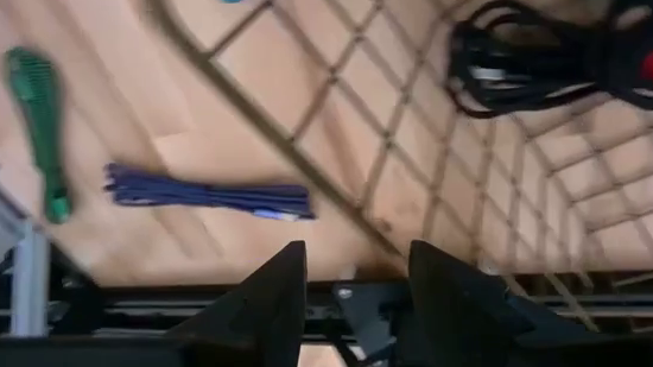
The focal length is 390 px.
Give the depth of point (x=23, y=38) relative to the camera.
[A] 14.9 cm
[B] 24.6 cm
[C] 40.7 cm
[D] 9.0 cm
B
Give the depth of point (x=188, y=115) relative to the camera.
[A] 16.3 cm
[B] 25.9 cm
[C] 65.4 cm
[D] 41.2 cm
B
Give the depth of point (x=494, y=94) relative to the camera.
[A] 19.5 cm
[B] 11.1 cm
A
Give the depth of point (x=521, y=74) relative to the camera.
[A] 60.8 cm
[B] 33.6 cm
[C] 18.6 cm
C
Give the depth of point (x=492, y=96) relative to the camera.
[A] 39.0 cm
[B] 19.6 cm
B
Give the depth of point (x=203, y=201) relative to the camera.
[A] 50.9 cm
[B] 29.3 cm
B
